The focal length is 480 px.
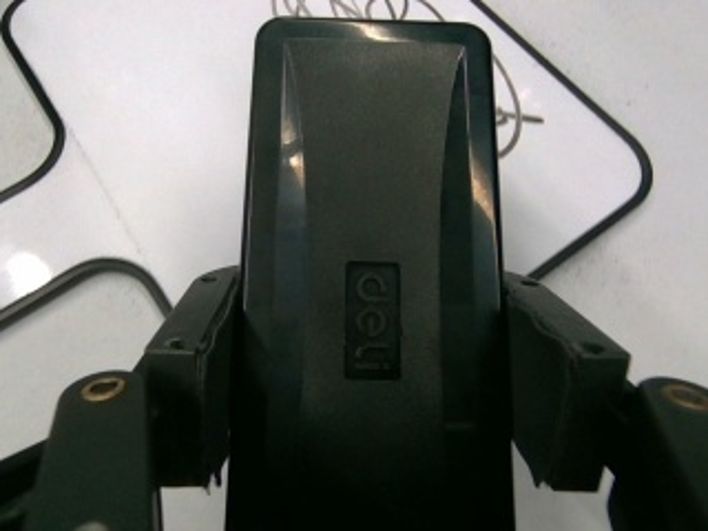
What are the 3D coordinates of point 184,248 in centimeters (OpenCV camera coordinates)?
(-5.3, -0.5, 14.7)

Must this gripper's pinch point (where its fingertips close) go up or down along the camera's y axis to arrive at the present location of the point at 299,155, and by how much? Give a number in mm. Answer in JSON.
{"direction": "up", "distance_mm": 28}

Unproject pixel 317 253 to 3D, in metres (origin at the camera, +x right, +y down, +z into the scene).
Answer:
(-0.006, -0.002, 0.078)

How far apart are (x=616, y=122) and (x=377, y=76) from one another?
0.122 metres

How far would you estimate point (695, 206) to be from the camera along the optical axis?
6.58 inches

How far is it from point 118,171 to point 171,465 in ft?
0.401

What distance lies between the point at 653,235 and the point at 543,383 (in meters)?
0.117

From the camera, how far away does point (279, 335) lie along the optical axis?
75mm

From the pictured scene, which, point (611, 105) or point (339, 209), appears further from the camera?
point (611, 105)

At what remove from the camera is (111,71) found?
0.558ft

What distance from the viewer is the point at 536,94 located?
0.577 feet

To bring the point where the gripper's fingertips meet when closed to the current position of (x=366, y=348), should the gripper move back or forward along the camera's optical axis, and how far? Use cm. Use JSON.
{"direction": "back", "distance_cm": 3.8}

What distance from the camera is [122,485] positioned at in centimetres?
4.5

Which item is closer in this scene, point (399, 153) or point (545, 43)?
point (399, 153)

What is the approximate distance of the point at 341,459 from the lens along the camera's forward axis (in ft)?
0.230

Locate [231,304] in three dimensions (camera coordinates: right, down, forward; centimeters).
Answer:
(-2.0, 0.6, 7.8)

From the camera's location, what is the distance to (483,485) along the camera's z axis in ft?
0.237

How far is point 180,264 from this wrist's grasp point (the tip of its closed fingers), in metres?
0.063

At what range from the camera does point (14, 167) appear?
0.157 m

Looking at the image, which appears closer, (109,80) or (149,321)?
(149,321)

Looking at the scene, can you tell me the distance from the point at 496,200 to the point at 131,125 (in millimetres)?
134

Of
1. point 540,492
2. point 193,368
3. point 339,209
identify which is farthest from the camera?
point 540,492

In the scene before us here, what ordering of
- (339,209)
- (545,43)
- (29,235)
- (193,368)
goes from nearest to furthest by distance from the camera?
(193,368), (339,209), (29,235), (545,43)

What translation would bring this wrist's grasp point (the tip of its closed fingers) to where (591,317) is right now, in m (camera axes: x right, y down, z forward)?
(0.072, 0.007, 0.038)

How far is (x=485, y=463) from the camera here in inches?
2.87

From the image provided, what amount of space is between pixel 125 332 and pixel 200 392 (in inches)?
3.60
